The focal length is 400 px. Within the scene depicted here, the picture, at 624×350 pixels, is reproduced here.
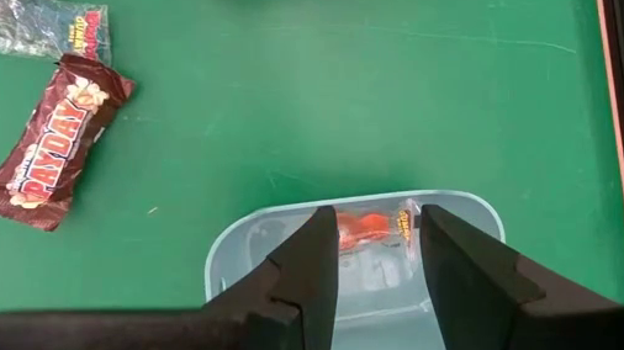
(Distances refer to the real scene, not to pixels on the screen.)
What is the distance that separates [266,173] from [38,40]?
14.5 cm

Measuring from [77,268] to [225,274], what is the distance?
0.099 meters

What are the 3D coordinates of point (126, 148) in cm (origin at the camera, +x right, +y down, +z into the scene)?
(-10.9, -1.6, 24.1)

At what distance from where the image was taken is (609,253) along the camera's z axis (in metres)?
0.280

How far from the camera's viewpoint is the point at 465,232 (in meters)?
0.084

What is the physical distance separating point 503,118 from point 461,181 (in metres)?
0.051

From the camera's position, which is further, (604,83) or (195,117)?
(604,83)

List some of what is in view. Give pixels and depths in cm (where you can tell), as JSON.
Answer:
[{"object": "brown bar", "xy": [49, 146], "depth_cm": 21.4}, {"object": "teal tray", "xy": [242, 252]}, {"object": "orange-tinted clear-wrapped sweet", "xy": [370, 232]}, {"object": "clear wrapper", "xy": [31, 26]}]

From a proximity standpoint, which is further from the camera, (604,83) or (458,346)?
(604,83)

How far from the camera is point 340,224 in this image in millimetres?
245

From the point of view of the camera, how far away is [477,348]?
0.232ft

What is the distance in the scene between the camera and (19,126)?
0.234 metres

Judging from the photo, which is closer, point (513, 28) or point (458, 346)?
point (458, 346)

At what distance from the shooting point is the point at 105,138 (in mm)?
240

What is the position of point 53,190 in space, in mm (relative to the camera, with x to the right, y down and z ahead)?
(-139, 8, 223)

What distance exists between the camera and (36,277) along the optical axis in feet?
0.805

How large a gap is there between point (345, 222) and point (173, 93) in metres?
0.129

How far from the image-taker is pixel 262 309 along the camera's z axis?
0.190 ft
